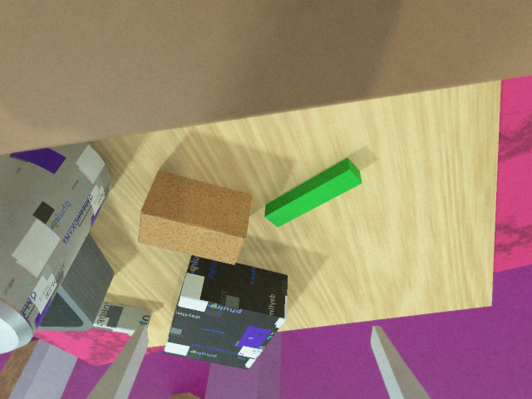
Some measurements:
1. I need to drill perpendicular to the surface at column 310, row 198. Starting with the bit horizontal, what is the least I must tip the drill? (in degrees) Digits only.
90
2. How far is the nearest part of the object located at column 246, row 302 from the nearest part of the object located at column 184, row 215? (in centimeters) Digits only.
4.7
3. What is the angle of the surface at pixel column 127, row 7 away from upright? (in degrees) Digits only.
90
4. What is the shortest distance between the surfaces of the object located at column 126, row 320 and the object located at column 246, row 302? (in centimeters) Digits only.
2.2
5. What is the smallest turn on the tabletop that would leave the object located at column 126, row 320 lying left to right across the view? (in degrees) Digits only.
13
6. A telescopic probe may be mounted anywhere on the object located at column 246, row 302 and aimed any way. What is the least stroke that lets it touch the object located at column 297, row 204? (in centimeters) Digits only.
6.5
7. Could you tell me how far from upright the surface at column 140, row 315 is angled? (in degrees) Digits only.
0
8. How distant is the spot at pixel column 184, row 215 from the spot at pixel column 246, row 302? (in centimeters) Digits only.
9.8
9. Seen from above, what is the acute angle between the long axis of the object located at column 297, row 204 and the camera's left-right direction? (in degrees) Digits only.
41
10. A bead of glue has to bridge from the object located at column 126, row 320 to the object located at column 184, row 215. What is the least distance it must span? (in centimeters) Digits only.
15.5
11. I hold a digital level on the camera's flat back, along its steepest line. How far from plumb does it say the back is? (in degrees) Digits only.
46
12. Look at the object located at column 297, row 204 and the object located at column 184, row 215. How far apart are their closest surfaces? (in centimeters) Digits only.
1.1
